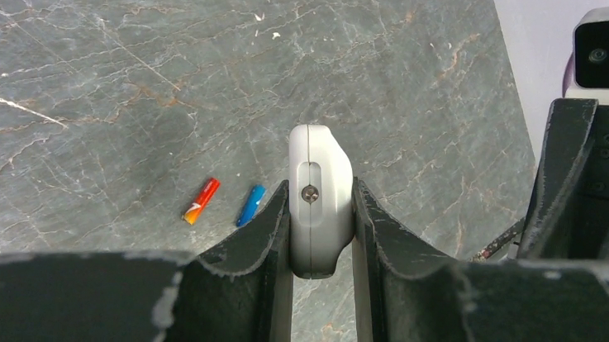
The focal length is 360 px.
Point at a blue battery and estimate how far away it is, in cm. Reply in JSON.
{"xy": [258, 191], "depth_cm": 33.9}
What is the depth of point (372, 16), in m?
0.47
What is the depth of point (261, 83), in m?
0.36
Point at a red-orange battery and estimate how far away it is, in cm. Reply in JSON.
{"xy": [209, 189], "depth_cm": 31.1}
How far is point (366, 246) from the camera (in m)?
0.09
